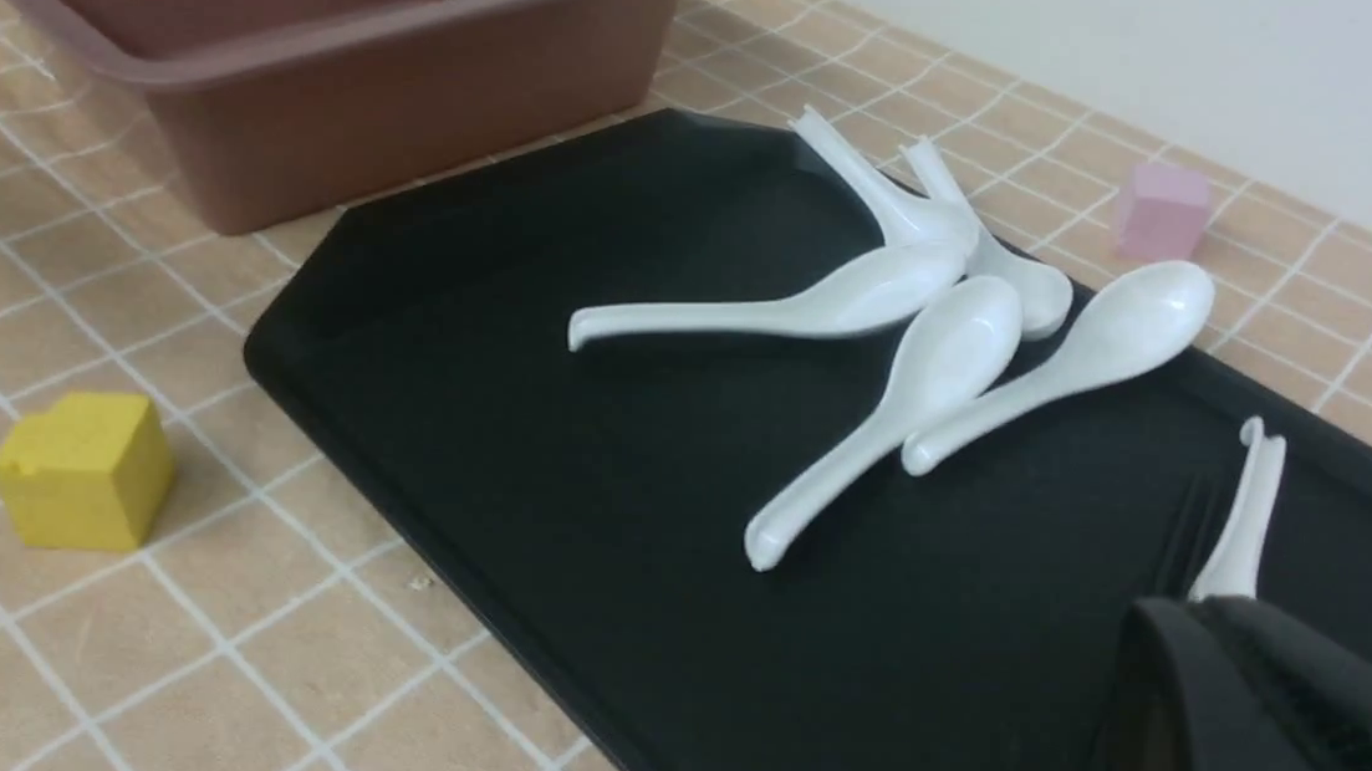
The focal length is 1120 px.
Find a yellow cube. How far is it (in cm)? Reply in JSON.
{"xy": [83, 469], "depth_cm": 32.3}
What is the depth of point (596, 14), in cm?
49.8
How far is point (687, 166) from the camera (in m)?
0.524
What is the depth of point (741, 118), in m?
0.579
